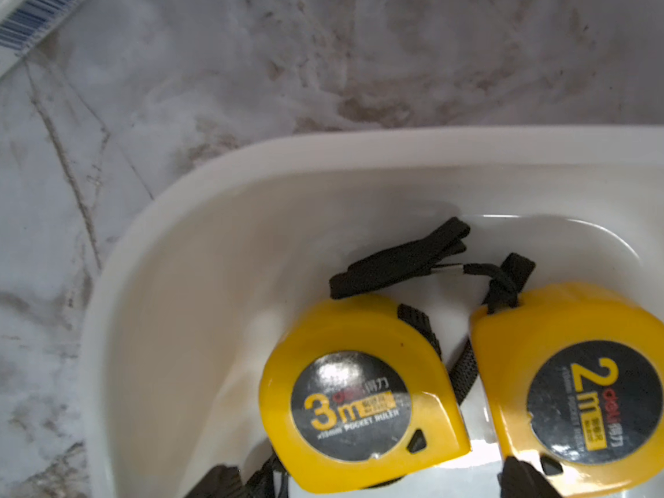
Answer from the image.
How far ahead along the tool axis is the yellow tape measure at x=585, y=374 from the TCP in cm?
1.9 cm
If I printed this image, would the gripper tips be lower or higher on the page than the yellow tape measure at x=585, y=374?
lower
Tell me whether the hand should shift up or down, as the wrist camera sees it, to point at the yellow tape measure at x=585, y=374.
up
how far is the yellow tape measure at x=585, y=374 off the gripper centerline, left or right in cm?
right by 5.8 cm
